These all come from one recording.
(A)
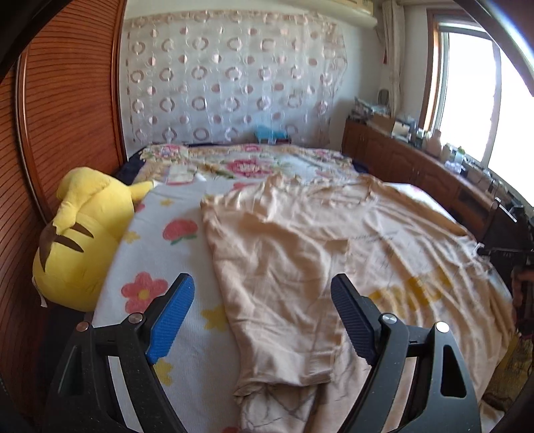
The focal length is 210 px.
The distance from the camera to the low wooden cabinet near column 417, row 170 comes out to 1.135 metres.
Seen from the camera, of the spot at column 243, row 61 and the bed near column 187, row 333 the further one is the spot at column 243, row 61.
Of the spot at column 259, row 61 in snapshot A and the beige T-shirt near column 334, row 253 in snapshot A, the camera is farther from the spot at column 259, row 61 in snapshot A.
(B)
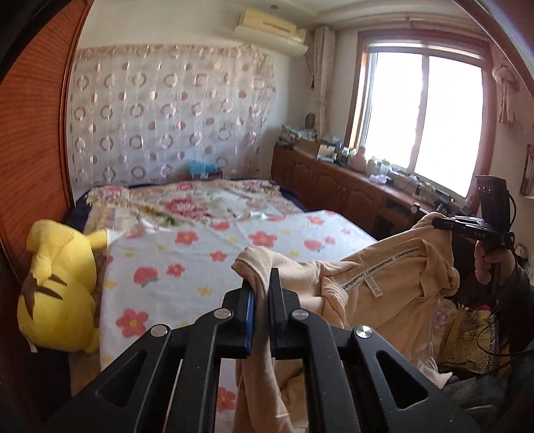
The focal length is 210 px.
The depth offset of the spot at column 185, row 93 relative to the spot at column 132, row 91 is 0.268 metres.
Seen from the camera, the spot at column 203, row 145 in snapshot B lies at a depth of 1.900 metres.
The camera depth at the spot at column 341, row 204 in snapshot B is 1.599 metres.
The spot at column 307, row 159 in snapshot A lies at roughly 1.208 metres from the camera.
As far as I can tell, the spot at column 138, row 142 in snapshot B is 1.558 metres from the camera.
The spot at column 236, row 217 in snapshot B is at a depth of 1.089 metres.
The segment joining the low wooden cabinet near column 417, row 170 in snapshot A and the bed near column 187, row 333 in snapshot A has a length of 1.613 metres.
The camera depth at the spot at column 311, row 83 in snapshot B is 2.013 metres.
